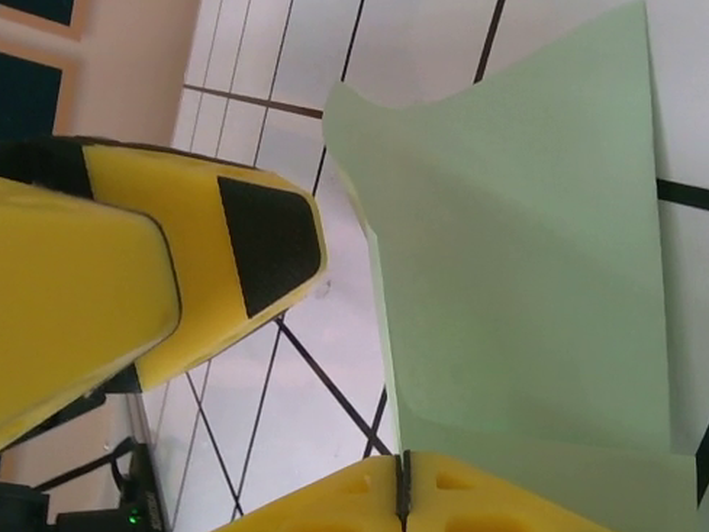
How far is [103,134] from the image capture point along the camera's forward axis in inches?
24.64

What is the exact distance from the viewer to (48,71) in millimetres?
594

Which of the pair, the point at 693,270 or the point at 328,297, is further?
the point at 328,297

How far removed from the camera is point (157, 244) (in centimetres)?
7.4

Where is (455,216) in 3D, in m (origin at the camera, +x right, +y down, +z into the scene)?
(0.028, -0.014, 0.158)

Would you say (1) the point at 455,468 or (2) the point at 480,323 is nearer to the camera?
(1) the point at 455,468

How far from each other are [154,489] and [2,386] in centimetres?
44.3

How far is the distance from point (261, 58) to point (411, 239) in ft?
0.817

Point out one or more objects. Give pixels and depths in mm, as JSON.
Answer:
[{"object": "green paper", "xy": [524, 270], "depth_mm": 137}]

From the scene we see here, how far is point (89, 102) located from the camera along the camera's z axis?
2.013 feet

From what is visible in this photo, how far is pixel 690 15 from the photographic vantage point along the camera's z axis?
0.110 meters

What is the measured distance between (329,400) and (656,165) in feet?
0.496

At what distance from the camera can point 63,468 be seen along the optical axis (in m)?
0.730

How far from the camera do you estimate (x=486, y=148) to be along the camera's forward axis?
6.03 inches

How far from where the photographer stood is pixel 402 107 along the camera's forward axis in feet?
0.678

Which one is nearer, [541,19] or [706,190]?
[706,190]

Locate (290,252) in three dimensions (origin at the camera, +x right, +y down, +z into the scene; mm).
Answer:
(-12, -2, 111)

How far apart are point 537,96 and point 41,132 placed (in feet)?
1.967
